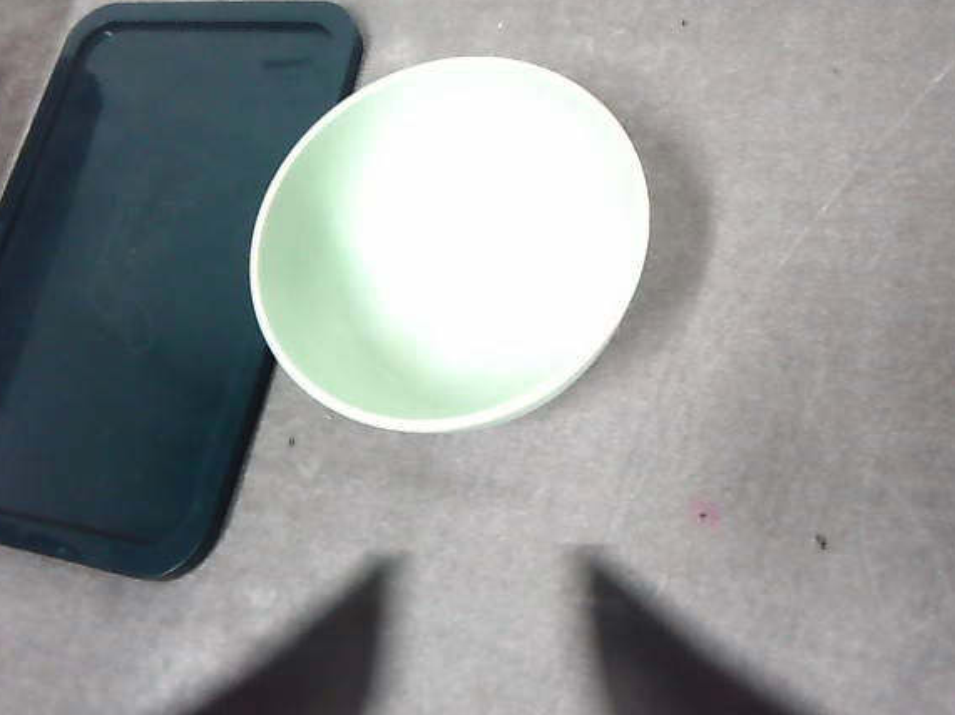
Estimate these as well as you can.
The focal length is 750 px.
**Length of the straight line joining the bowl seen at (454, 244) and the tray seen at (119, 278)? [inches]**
5.9 in

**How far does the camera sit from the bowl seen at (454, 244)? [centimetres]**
31.5 cm

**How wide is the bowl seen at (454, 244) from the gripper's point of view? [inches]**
5.4 in

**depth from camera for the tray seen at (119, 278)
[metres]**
0.337 m

